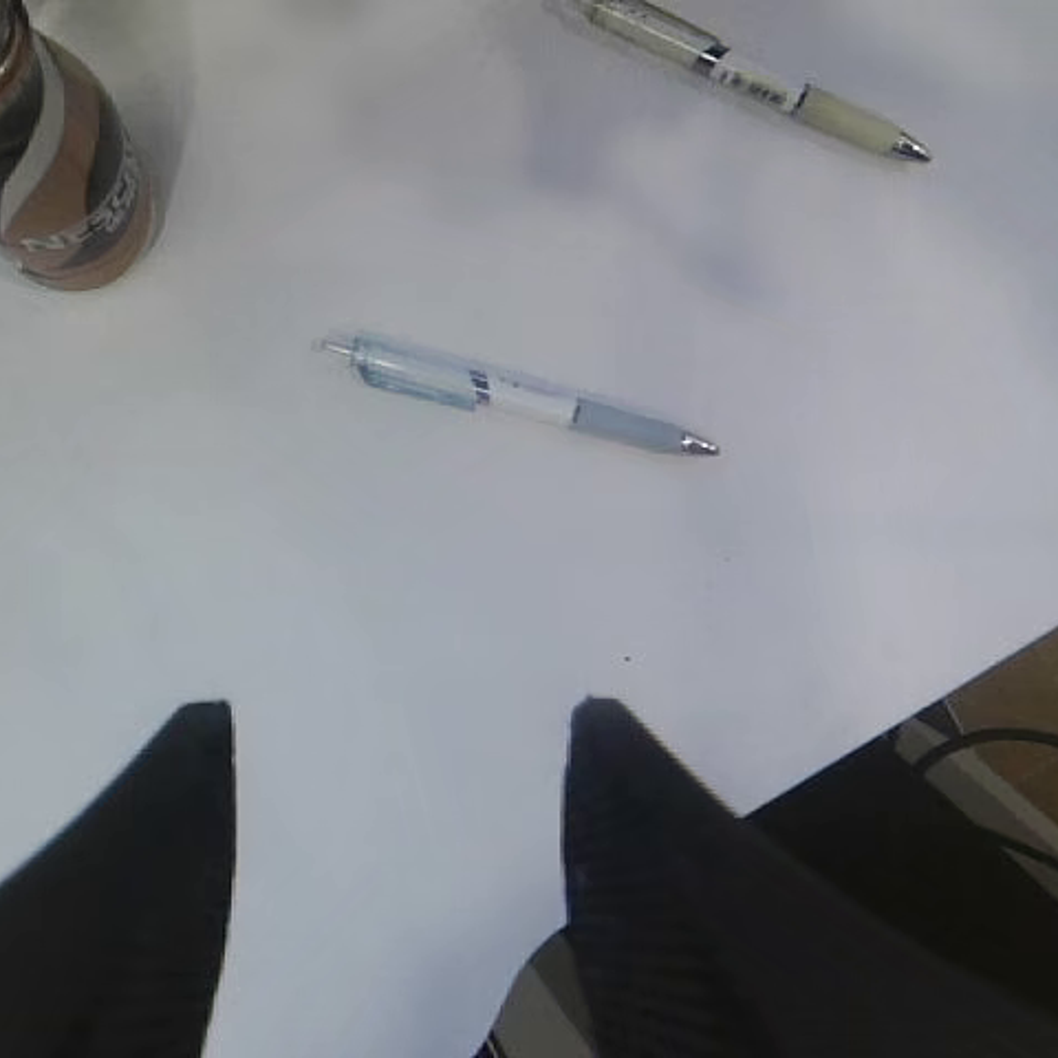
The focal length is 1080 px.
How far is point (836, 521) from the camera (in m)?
0.41
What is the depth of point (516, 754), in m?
0.39
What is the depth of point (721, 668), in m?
0.40
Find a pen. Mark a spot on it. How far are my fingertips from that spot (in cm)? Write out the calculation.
Where the fingertips would meet: at (402, 779), depth ~ 12.0 cm
Pen: at (389, 364), depth ~ 39.3 cm
Forward = object depth - fingertip depth = 39.3 - 12.0 = 27.3 cm
Right of the fingertips ~ 0.0 cm
Down from the fingertips ~ -7.9 cm
Straight-line distance = sqrt(forward**2 + right**2 + down**2) = sqrt(27.3**2 + 0.0**2 + (-7.9)**2) = 28.4 cm
